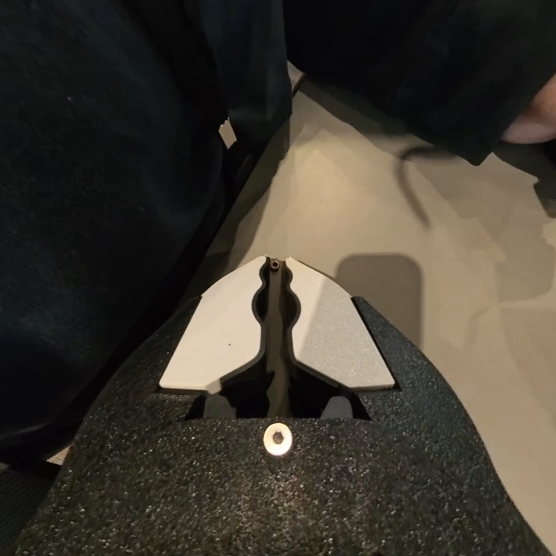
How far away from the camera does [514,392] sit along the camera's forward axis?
119 mm

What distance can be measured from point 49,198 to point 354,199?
0.15 m

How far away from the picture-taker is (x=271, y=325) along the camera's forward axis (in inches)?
5.47

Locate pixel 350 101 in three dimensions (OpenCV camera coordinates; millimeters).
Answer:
(55, -133, 176)

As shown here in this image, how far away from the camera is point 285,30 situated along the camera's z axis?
6.58 inches

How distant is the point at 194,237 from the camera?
13.5 centimetres

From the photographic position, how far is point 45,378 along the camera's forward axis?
0.08m

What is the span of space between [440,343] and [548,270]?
0.08m

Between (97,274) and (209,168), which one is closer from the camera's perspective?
(97,274)

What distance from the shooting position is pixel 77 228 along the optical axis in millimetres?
76

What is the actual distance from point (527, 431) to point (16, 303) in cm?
21.4

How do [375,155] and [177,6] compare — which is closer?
[177,6]

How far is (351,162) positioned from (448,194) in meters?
0.07

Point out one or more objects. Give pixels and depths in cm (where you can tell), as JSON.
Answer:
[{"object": "table", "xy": [331, 195], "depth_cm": 15.7}, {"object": "dark sleeve", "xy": [421, 75], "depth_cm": 13.5}, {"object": "small dark nut", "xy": [274, 265]}]

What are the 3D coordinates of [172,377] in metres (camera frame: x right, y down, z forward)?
(-0.029, 0.027, 0.064)

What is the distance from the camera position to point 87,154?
73 millimetres

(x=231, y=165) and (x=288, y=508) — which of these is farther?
(x=231, y=165)

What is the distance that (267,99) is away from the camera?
13.3 cm
